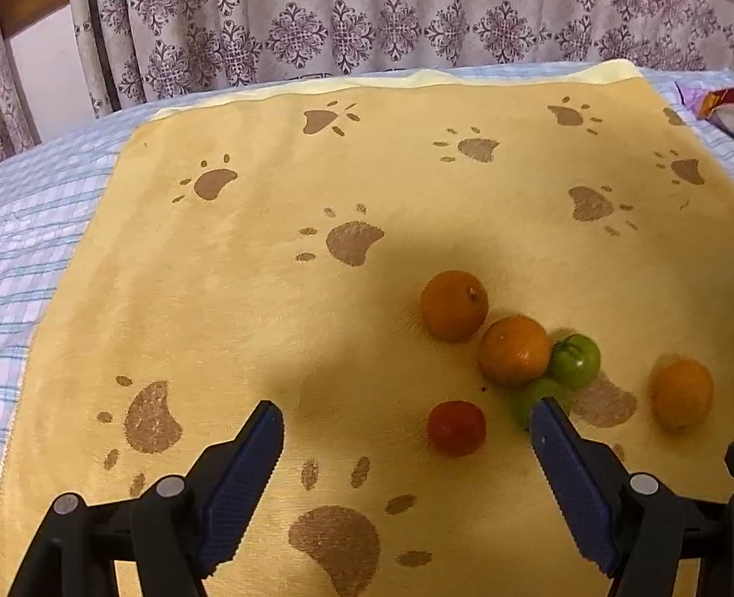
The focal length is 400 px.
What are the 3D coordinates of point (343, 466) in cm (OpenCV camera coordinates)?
(-1.2, 7.9, 17.8)

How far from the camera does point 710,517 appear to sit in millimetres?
53

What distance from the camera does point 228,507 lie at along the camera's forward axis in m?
0.078

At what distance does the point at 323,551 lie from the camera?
0.152 meters

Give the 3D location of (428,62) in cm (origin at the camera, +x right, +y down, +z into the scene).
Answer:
(11.1, -46.7, 68.8)

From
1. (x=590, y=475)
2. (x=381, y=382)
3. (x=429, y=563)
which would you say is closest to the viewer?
(x=590, y=475)

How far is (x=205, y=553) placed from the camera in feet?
0.210

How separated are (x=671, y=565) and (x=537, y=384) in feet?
0.471

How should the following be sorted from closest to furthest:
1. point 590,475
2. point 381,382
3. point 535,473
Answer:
point 590,475, point 535,473, point 381,382

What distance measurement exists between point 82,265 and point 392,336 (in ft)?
0.884

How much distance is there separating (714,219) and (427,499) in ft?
1.092

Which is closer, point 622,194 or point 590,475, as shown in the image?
point 590,475

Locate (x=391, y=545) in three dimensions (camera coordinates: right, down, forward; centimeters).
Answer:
(0.8, 10.9, 15.3)

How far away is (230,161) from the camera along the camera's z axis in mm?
346

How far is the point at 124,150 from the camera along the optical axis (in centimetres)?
37.5

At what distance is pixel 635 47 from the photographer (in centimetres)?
61.6

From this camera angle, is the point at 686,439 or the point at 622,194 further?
the point at 622,194

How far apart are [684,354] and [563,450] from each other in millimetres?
177

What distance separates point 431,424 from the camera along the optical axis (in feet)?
0.571

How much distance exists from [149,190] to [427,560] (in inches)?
14.40

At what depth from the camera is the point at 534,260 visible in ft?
0.813

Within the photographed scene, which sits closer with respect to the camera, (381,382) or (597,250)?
(381,382)

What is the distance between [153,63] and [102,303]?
0.561 m
